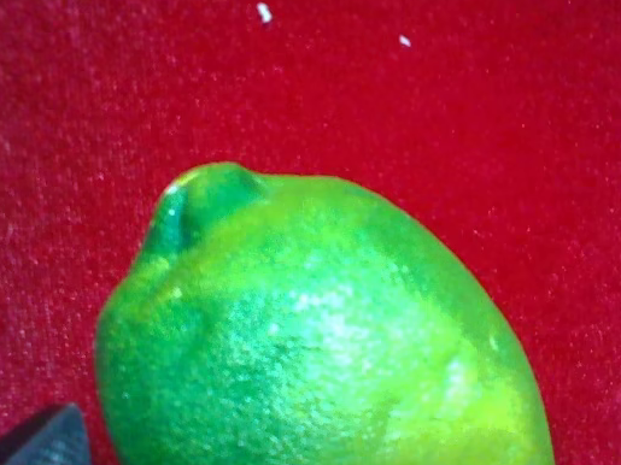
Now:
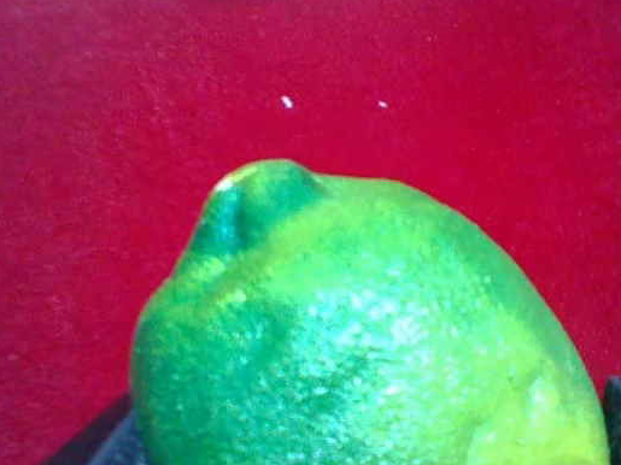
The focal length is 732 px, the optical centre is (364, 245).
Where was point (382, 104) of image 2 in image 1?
[404, 41]
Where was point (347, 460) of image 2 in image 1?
moved
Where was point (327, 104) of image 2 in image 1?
[324, 25]
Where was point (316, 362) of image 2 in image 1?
moved
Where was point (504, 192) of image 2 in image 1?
[555, 195]
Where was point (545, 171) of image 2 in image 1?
[615, 175]
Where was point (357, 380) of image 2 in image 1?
moved
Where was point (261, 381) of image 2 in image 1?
moved
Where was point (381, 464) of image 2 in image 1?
moved
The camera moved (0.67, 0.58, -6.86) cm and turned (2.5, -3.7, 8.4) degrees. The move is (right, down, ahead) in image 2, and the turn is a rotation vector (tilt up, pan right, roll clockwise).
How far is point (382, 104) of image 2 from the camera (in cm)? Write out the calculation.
In image 1: (404, 41)
Lens distortion: small
Without the rotation = (404, 41) rotated by (-2.5, 3.7, -8.4) degrees = (423, 67)
Parallax in x = 423 − 382 = 41 px
Pixels from centre = 423 − 364 = 59 px
Depth = (focal length × move right − pixels from centre × move ahead) ÷ parallax = (732 × 0.67 − 59 × (-6.86)) ÷ 41 = (490.44 − (-404.74)) ÷ 41 = 895.18 ÷ 41 = 21.8 cm
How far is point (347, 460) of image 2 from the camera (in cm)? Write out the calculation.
In image 1: it moved, so can't triangulate
Estimated depth ≈ 8.4 cm
